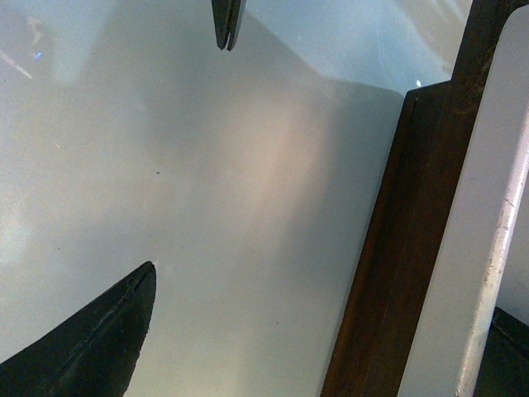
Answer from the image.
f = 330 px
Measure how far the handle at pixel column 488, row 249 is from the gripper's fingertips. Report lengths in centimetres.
Around 5.3 centimetres, I'd say.
